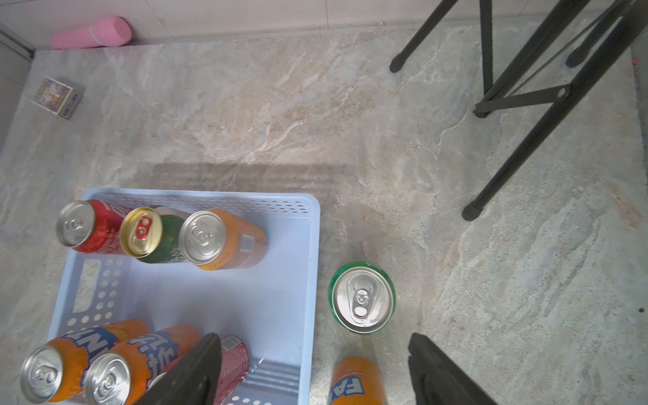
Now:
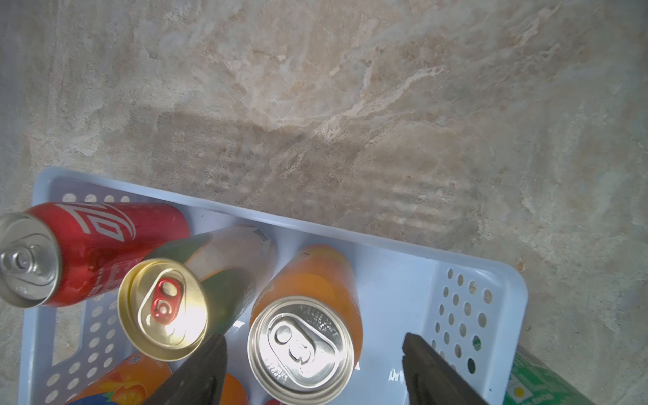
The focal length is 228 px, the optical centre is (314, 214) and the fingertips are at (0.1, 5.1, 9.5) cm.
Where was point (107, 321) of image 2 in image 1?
[112, 283]
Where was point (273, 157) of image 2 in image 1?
[219, 179]
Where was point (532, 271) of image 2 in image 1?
[371, 219]
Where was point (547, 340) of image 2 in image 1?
[389, 261]
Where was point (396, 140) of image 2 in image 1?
[286, 159]
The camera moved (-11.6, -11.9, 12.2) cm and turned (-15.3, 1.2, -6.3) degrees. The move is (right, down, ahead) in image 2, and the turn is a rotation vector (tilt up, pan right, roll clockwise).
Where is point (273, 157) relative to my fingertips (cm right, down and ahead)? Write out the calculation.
In image 1: (219, 179)
Lens distortion: small
Corrected for the turn = (219, 179) rotated by (15.3, -1.2, 6.3) degrees = (213, 100)
Shift in x = 213 - 273 = -60 px
Pixels from centre = 213 - 314 = -101 px
Depth = (focal length * move right - pixels from centre * move ahead) / shift = (228 * (-11.6) - (-101) * 12.2) / (-60) = (-2644.8 - (-1232.2)) / (-60) = -1412.6 / (-60) = 23.5 cm
Right of the camera ≈ -4.2 cm
Down from the camera ≈ -5.5 cm
Offset = (right, down, depth) - fingertips = (-4.2, -5.5, 23.5) - (0.1, 5.1, 9.5) = (-4.3, -10.6, 14.0) cm
Between the fingers? no
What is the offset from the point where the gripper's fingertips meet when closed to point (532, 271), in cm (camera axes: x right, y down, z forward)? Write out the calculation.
In image 1: (371, 219)
Lens distortion: small
Corrected for the turn = (371, 219) rotated by (15.3, -1.2, 6.3) degrees = (370, 163)
Shift in x = 370 - 532 = -162 px
Pixels from centre = 370 - 314 = 56 px
Depth = (focal length * move right - pixels from centre * move ahead) / shift = (228 * (-11.6) - 56 * 12.2) / (-162) = (-2644.8 - 683.2) / (-162) = -3328 / (-162) = 20.5 cm
Right of the camera ≈ 19.8 cm
Down from the camera ≈ 4.7 cm
Offset = (right, down, depth) - fingertips = (19.8, 4.7, 20.5) - (0.1, 5.1, 9.5) = (19.7, -0.4, 11.0) cm
Between the fingers? no
